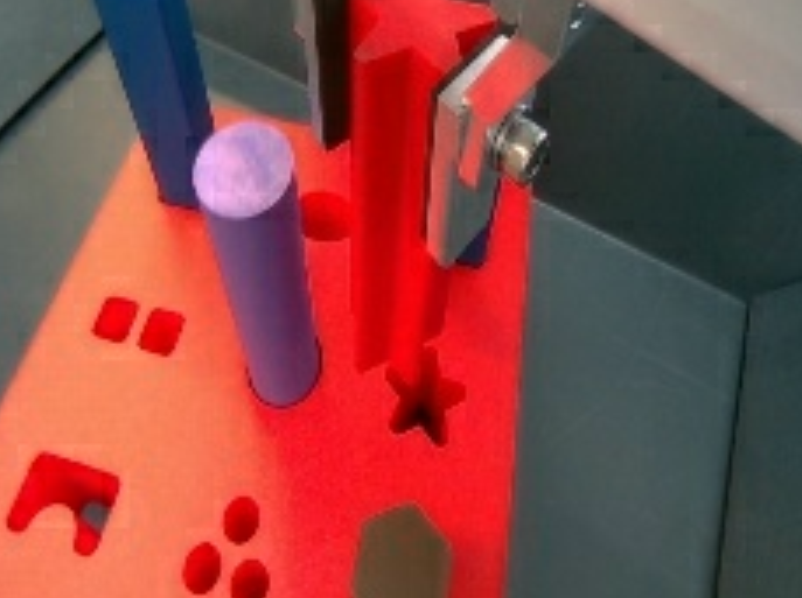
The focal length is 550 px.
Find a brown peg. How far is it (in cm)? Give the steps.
Pixel: (401, 589)
Opposite edges: (351, 591), (446, 591)
Span in the image = 446 − 351 = 95 px
Physical span ≈ 2.9 cm
Distance = focal length × physical span ÷ span in the image = 550 × 2.9 ÷ 95 = 16.8 cm
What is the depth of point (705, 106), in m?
0.293
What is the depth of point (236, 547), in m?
0.220
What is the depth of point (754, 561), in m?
0.250
